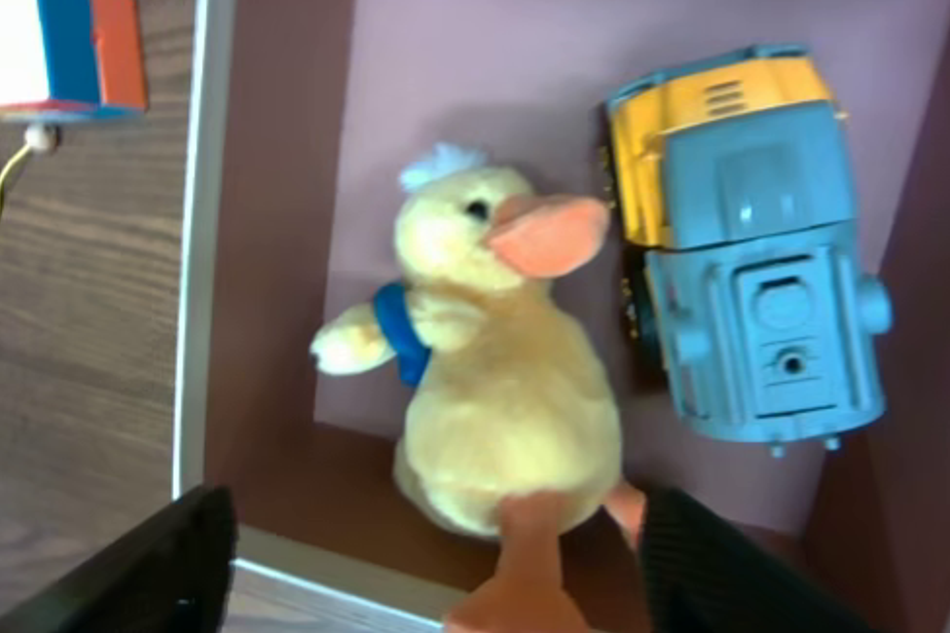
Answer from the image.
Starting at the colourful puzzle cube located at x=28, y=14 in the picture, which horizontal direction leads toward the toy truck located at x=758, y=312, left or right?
right
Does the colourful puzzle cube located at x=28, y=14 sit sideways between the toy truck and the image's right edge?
no
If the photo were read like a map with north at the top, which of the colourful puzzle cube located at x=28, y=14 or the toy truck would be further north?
the colourful puzzle cube
